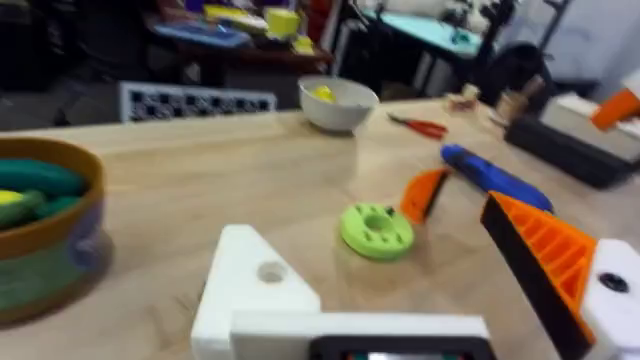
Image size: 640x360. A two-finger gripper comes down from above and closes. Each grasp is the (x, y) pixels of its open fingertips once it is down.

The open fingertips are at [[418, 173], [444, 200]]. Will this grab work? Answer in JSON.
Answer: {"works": true}

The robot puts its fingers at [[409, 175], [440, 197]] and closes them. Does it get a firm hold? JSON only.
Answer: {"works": true}

